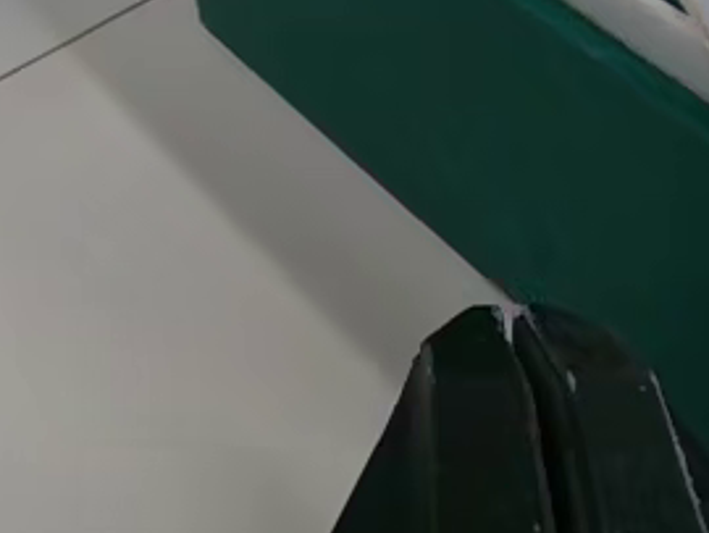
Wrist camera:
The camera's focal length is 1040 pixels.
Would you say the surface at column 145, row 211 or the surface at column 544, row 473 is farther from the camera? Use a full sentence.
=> Measured from the camera, the farther of the surface at column 145, row 211 and the surface at column 544, row 473 is the surface at column 145, row 211.
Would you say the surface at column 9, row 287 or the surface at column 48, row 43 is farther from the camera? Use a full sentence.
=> Measured from the camera, the farther of the surface at column 9, row 287 and the surface at column 48, row 43 is the surface at column 48, row 43.
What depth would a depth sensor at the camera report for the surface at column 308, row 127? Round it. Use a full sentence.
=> The z-distance from the camera to the surface at column 308, row 127 is 18 centimetres.
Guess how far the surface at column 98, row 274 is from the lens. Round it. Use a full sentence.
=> From where the picture was taken, the surface at column 98, row 274 is about 17 centimetres away.
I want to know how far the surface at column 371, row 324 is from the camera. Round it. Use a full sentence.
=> The depth of the surface at column 371, row 324 is 16 centimetres.
